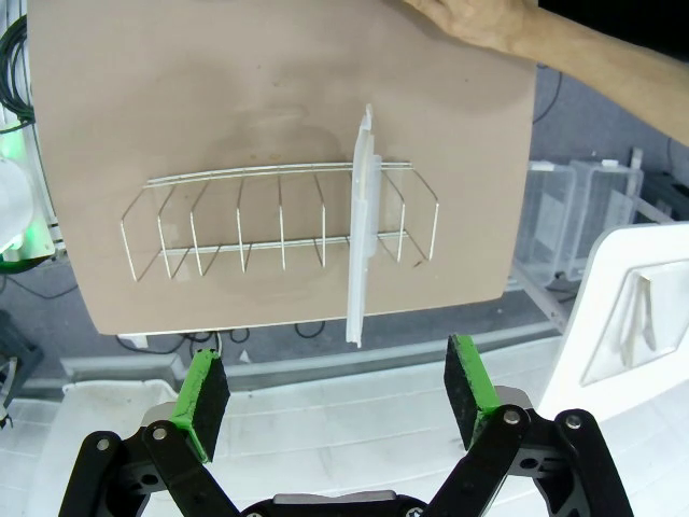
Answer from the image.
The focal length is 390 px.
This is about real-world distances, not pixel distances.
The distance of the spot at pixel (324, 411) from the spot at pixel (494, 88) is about 56.8 in.
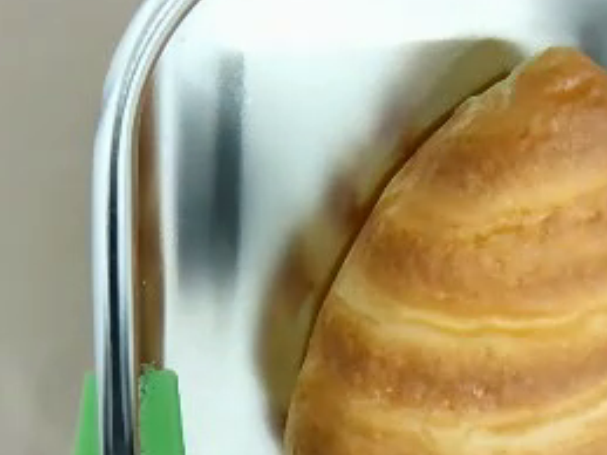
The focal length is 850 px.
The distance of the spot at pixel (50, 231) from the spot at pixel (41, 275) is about 0.7 in.
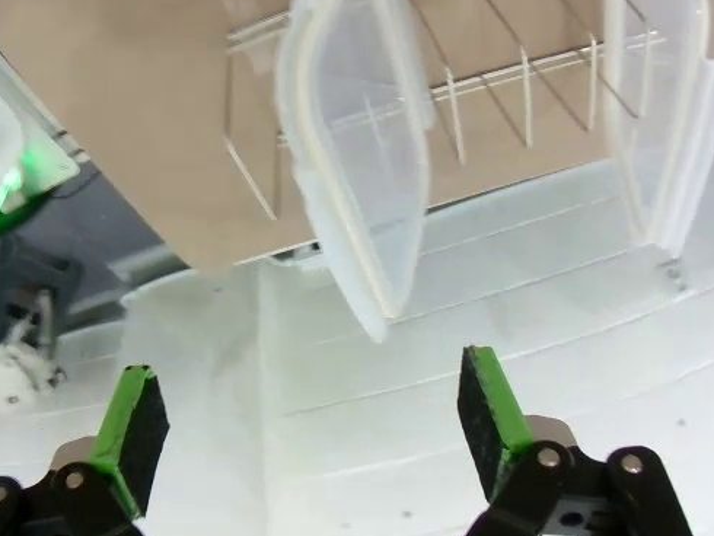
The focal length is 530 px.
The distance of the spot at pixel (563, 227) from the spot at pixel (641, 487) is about 60.6 in.
